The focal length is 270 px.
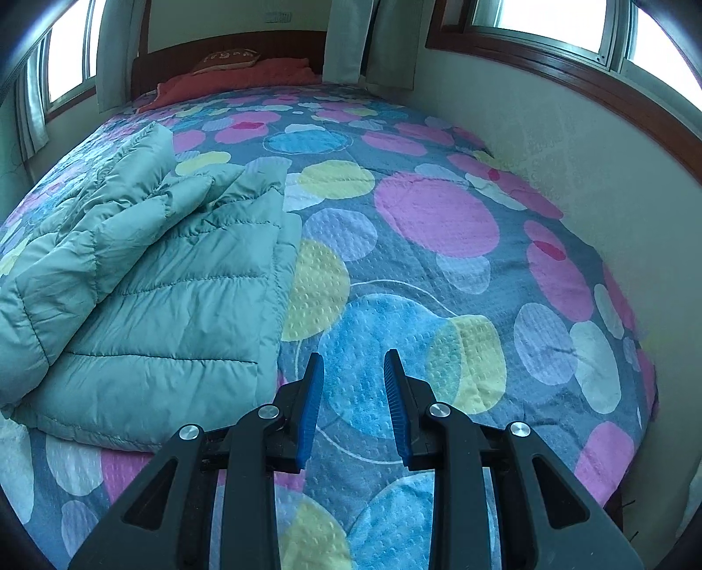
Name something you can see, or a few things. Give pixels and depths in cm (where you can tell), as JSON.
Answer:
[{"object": "jacket", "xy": [145, 281]}, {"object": "bed", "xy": [438, 219], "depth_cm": 29.4}]

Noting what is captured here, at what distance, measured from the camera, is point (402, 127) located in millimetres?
558

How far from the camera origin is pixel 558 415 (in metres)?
0.161

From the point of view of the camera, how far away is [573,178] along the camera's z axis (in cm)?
36.0

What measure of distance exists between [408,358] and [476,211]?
240 mm

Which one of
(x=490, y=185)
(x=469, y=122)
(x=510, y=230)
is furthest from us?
(x=469, y=122)

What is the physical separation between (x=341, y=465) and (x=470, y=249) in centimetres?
24.0

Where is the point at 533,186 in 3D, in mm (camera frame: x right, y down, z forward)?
(390, -238, 462)

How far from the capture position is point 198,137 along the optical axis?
0.428 m

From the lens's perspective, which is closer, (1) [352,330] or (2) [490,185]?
(1) [352,330]

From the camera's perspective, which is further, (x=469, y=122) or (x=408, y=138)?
(x=469, y=122)

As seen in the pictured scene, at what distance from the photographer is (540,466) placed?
0.047 metres

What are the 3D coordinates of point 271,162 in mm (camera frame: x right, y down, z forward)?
(-125, -195, 350)

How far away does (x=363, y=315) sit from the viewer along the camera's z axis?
203 millimetres

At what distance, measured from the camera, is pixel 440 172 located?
0.385 m

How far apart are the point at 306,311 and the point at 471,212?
25.3cm

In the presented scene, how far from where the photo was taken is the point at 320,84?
3.456ft

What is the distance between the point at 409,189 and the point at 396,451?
302 mm
